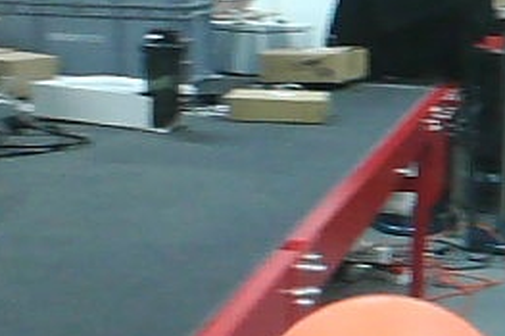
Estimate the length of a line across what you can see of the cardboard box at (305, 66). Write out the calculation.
Actual span ≈ 32.2 cm
Edge pixels: (260, 66), (367, 66)
Span in pixels = 367 - 260 = 107 px
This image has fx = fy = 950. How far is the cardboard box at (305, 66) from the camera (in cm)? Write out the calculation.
Depth = focal length * actual span / span in pixels = 950 * 32.2 / 107 = 285.9 cm
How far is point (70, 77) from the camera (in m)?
2.31
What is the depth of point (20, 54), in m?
2.40
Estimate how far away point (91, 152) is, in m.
1.79
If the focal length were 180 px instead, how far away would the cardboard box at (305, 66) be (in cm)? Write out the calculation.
Depth = focal length * actual span / span in pixels = 180 * 32.2 / 107 = 54.2 cm
